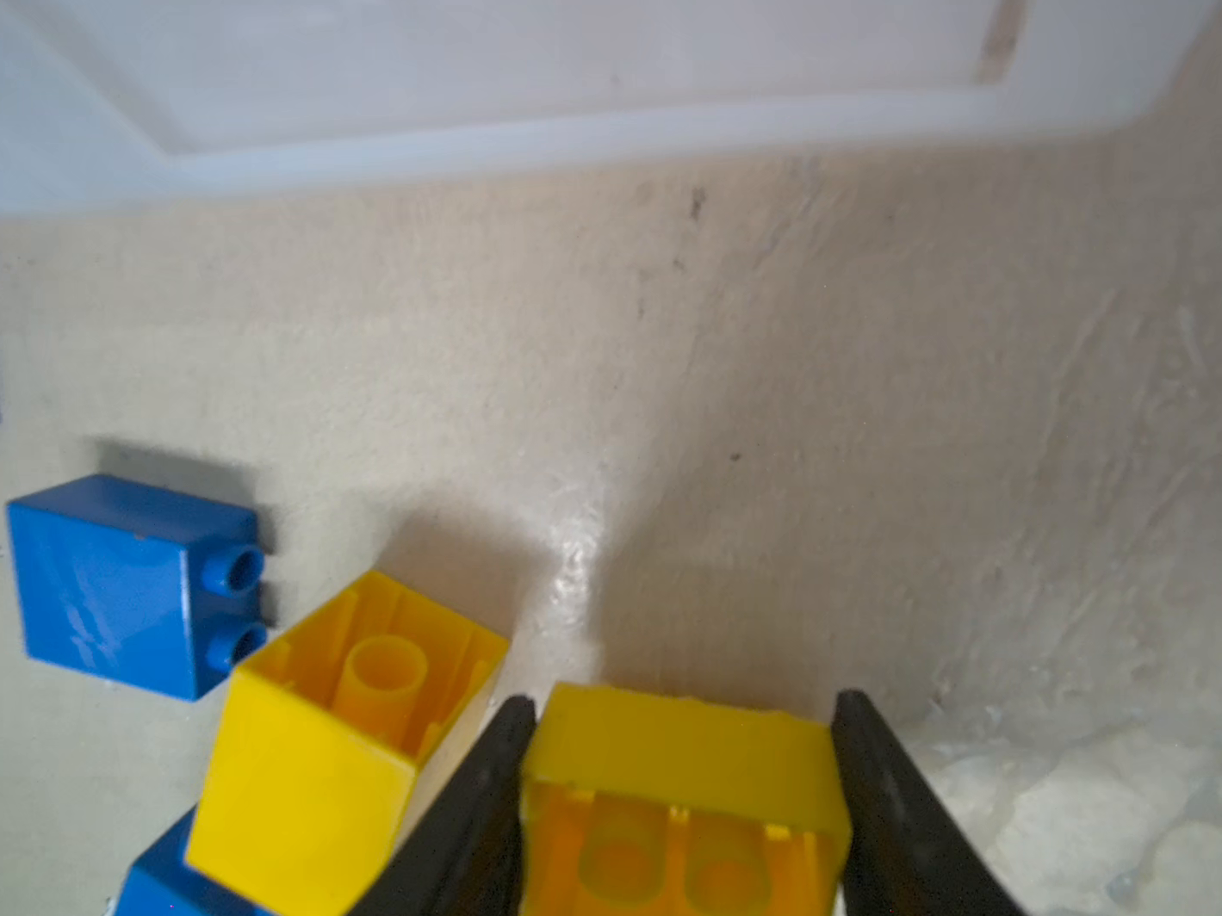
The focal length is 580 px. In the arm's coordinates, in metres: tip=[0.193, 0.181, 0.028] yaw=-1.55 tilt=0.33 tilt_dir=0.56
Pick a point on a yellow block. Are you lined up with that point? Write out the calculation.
Yellow block: at (684, 811)
Going straight down, the gripper lands at: (678, 735)
Error right in the image ≈ 0.004 m
Error up in the image ≈ 0.002 m
Image right, in the arm's axes = (cos(yaw), sin(yaw)) = (cos(-1.55), sin(-1.55)) = (0.021, -1.000)
Image up, in the arm's axes = (-sin(yaw), cos(yaw)) = (1.000, 0.021)
Move = error right × image right + error up × image up = 0.004 × (0.021, -1.000) + 0.002 × (1.000, 0.021) = (0.002, -0.004) m
Goal = tip + move = (0.193, 0.181) + (0.002, -0.004) = (0.195, 0.177) m
Length of the move = √(0.002² + (-0.004)²) = 0.004 m
Lined up (within 0.02 m)? 0.004 < 0.02, so yes
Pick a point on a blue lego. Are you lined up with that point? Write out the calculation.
Blue lego: at (138, 564)
Going straight down, the gripper lands at: (678, 735)
Error right in the image ≈ -0.103 m
Error up in the image ≈ 0.020 m
Image right, in the arm's axes = (cos(yaw), sin(yaw)) = (cos(-1.55), sin(-1.55)) = (0.021, -1.000)
Image up, in the arm's axes = (-sin(yaw), cos(yaw)) = (1.000, 0.021)
Move = error right × image right + error up × image up = -0.103 × (0.021, -1.000) + 0.020 × (1.000, 0.021) = (0.018, 0.103) m
Goal = tip + move = (0.193, 0.181) + (0.018, 0.103) = (0.211, 0.284) m
Length of the move = √(0.018² + 0.103²) = 0.105 m
Lined up (within 0.02 m)? 0.105 ≥ 0.02, so no
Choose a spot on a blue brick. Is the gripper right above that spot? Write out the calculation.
Blue brick: at (178, 890)
Going straight down, the gripper lands at: (678, 735)
Error right in the image ≈ -0.087 m
Error up in the image ≈ -0.030 m
Image right, in the arm's axes = (cos(yaw), sin(yaw)) = (cos(-1.55), sin(-1.55)) = (0.021, -1.000)
Image up, in the arm's axes = (-sin(yaw), cos(yaw)) = (1.000, 0.021)
Move = error right × image right + error up × image up = -0.087 × (0.021, -1.000) + (-0.030) × (1.000, 0.021) = (-0.032, 0.086) m
Goal = tip + move = (0.193, 0.181) + (-0.032, 0.086) = (0.161, 0.267) m
Length of the move = √((-0.032)² + 0.086²) = 0.092 m
Lined up (within 0.02 m)? 0.092 ≥ 0.02, so no
